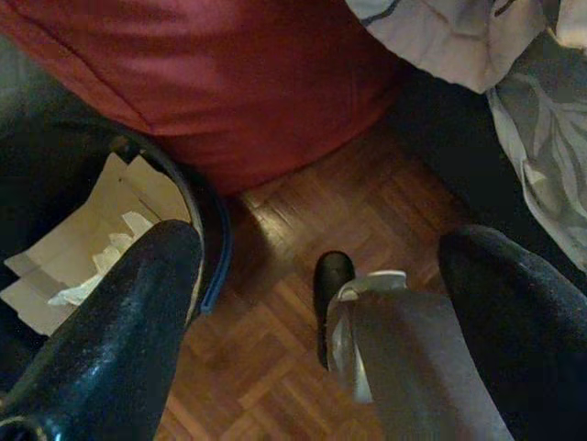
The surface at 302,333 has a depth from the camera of 62.8 cm.
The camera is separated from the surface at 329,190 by 64.2 cm.
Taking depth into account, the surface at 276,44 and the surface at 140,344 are 32.1 cm apart.
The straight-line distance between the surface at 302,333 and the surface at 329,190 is 24.6 cm.
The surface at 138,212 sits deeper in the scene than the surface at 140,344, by 41.5 cm.
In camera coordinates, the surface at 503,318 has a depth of 7.5 cm.
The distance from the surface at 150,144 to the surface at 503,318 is 38.7 cm.
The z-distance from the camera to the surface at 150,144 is 39.4 cm.
